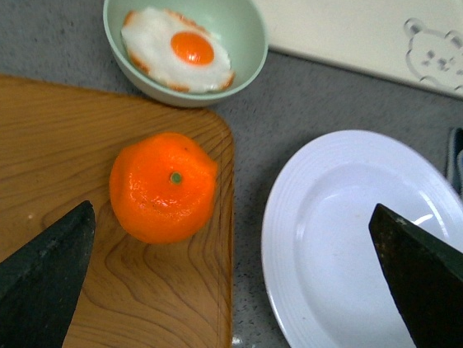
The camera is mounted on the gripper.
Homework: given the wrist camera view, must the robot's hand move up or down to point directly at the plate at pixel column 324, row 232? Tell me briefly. Go down.
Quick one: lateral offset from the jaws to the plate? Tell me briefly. Looks like 101 millimetres right.
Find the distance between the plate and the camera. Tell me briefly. 289 millimetres.
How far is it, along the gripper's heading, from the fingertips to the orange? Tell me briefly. I'd say 81 millimetres.
